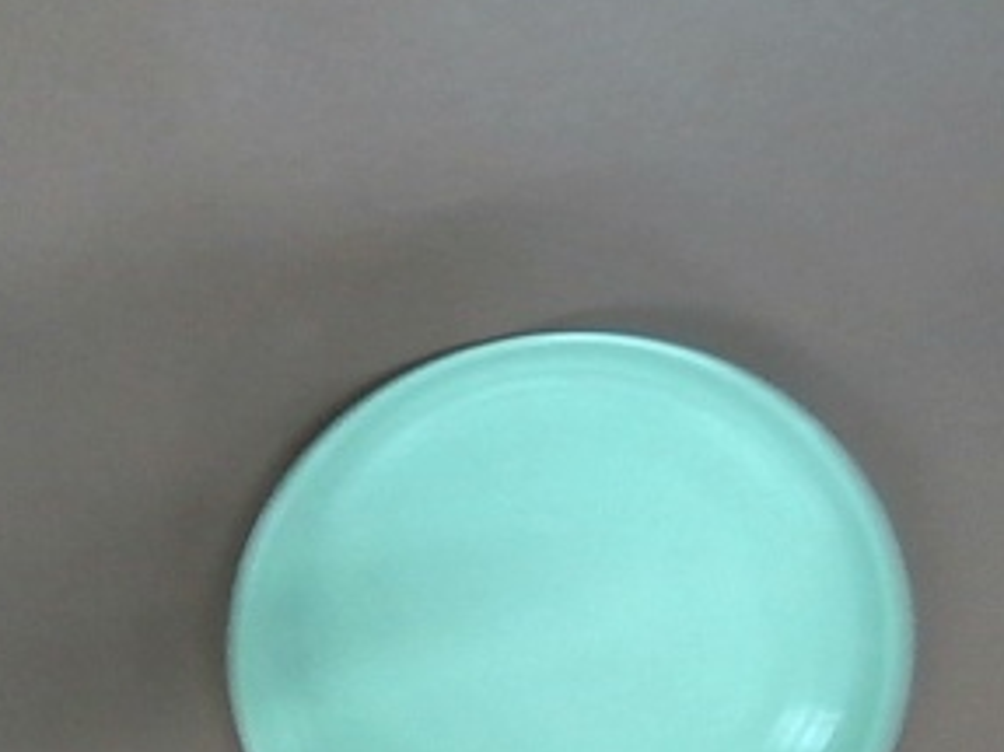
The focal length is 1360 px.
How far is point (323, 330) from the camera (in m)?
0.401
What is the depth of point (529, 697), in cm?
42.4
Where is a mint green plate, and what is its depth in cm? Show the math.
Location: (575, 613)
Edges: (232, 647), (907, 647)
Apparent size = 907 - 232 = 675 px
True size: about 19.8 cm
Depth = focal length * true size / apparent size = 1360 * 19.8 / 675 = 39.9 cm
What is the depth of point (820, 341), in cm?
40.3
